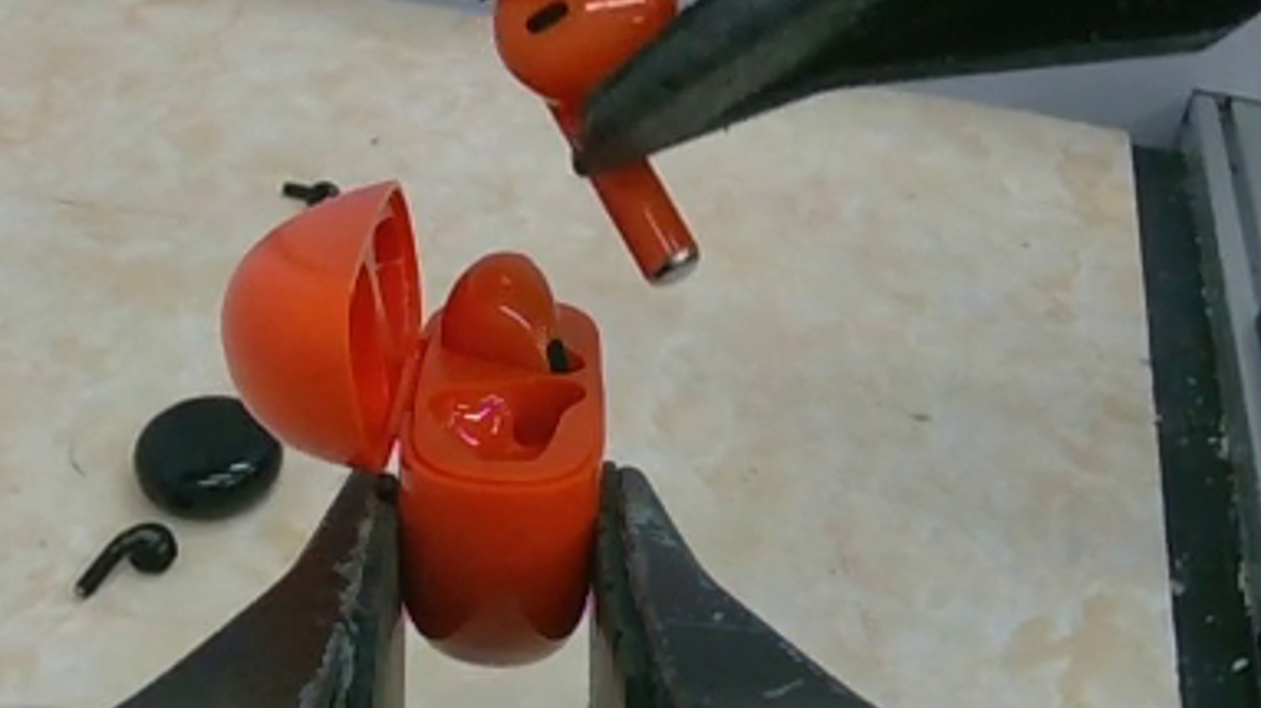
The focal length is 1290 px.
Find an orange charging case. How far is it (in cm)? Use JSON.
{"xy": [337, 363], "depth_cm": 11.8}
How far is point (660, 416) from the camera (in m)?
0.475
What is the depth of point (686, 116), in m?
0.114
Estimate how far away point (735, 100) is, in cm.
11.6
